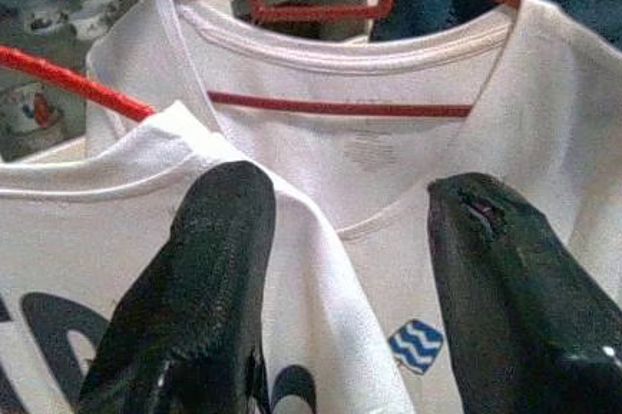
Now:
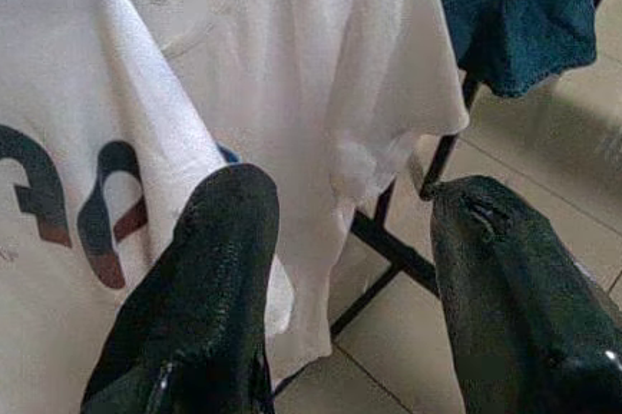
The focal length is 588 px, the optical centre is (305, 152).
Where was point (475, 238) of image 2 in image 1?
on the gripper
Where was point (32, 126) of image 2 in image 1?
hidden
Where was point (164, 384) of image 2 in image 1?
on the gripper
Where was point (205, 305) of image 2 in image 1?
on the gripper
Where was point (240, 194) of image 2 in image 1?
on the gripper
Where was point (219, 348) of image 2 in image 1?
on the gripper
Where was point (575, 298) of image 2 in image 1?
on the gripper
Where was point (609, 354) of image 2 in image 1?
on the gripper
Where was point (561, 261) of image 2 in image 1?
on the gripper
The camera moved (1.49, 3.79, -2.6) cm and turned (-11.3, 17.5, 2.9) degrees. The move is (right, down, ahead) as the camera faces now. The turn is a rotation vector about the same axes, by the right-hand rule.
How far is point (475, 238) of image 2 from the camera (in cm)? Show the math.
Match in image 1: it moves with the camera, so can't triangulate
Estimated depth ≈ 8.2 cm
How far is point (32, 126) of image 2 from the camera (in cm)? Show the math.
Match in image 1: hidden, so can't triangulate
Estimated depth ≈ 28.2 cm
